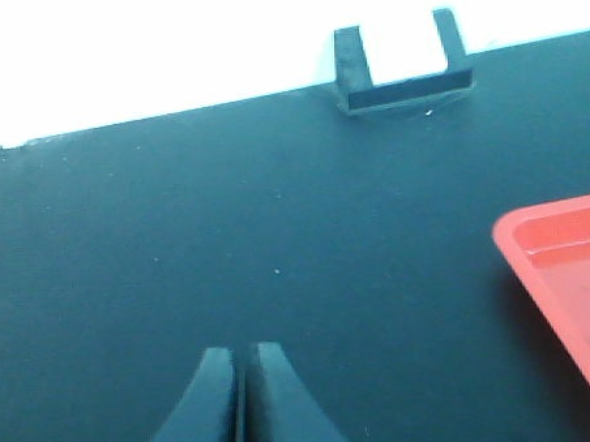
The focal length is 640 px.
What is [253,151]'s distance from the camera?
73.4cm

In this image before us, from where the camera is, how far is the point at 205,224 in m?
0.632

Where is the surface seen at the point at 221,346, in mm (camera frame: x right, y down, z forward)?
(-58, 98, 501)

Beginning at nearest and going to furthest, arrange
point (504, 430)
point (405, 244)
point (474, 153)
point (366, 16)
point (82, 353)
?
1. point (504, 430)
2. point (82, 353)
3. point (405, 244)
4. point (474, 153)
5. point (366, 16)

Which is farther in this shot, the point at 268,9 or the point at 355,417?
the point at 268,9

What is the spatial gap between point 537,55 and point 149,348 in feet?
1.980

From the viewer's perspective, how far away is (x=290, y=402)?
0.095 meters

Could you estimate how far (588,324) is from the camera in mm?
474

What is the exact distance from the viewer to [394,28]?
791mm

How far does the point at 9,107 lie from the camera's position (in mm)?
799

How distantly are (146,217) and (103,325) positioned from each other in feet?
0.502

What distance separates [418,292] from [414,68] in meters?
0.343

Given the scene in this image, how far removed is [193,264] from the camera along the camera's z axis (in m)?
0.585

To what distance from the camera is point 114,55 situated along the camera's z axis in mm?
785

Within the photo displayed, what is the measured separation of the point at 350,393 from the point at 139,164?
1.341ft

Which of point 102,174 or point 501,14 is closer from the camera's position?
point 102,174

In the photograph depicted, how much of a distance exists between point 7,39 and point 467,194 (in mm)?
556

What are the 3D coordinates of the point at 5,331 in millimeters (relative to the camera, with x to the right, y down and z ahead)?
(-250, 96, 541)

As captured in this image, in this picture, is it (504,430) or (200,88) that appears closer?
(504,430)

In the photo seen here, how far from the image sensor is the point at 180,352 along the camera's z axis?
0.499 meters

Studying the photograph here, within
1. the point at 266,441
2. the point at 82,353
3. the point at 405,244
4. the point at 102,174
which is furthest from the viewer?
the point at 102,174

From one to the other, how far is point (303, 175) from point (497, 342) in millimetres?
282

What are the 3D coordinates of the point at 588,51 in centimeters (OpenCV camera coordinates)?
(35.0, -20.4, 81.5)
